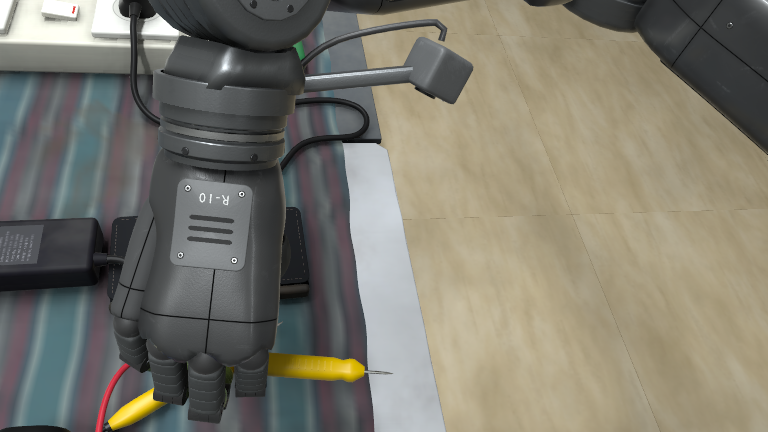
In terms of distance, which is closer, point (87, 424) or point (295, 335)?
point (87, 424)

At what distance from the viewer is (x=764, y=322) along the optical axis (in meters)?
1.582

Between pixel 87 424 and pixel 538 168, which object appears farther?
pixel 538 168

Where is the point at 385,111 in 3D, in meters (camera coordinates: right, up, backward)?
(0.005, 0.321, -1.811)

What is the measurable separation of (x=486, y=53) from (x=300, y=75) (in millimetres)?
1905

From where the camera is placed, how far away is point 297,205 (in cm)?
56.2

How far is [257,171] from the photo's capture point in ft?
0.922

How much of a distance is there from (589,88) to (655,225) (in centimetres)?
57.8

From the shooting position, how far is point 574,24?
7.435ft

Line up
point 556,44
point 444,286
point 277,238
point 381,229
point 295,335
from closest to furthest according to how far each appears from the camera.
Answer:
point 277,238
point 295,335
point 381,229
point 444,286
point 556,44

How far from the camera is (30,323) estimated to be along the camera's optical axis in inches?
17.91

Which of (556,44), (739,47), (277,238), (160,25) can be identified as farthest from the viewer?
(556,44)

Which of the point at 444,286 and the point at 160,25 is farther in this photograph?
the point at 444,286

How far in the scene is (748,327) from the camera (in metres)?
1.564

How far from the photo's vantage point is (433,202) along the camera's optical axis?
163.2 centimetres

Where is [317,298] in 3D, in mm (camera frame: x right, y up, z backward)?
(-57, -71, -509)

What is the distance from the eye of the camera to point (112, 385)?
0.342 metres

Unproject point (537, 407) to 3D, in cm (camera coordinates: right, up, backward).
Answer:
(34.7, -43.3, -133.3)

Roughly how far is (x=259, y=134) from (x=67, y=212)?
332 mm

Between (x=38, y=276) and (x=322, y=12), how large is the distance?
1.090 ft

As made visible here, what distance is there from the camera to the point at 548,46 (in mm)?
2153

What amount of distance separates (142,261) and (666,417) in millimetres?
1412

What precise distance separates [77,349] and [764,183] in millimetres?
2081
